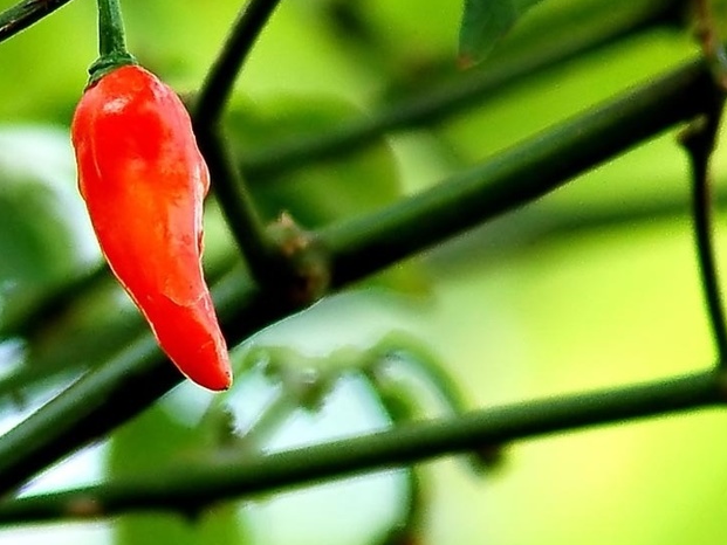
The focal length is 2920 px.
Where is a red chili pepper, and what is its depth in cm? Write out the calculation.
Pixel: (150, 213)
Endpoints: (111, 69), (210, 390)
Apparent size = √((210 − 111)² + (390 − 69)²) = 336 px
Real size ≈ 3.0 cm
Depth = focal length × real size / apparent size = 2920 × 3.0 / 336 = 26.1 cm
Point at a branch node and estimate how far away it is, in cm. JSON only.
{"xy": [301, 260], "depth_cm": 29.2}
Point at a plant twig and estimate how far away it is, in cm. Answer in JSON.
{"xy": [244, 45], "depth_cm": 27.1}
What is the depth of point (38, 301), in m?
0.401
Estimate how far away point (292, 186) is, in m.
0.386
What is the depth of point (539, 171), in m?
0.293
